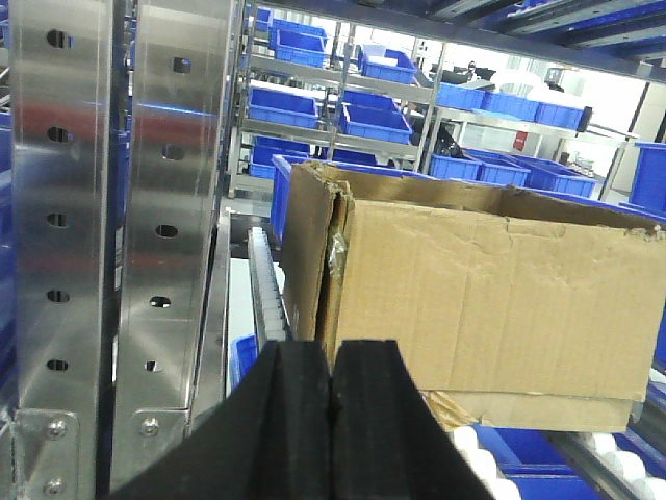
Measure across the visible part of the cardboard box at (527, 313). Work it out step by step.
Real size ~ 33.8 cm
Endpoints: (286, 282), (658, 330)
Size in the image = sqrt((658 - 286)**2 + (330 - 282)**2) = 375 px
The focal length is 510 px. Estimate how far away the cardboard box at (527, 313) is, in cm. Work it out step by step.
Distance from the camera = focal length * real size / size in the image = 510 * 33.8 / 375 = 46.0 cm
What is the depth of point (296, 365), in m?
0.100
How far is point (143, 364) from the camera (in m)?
0.324
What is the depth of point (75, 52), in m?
0.251
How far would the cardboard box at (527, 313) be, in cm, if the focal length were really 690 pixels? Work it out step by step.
Distance from the camera = focal length * real size / size in the image = 690 * 33.8 / 375 = 62.2 cm
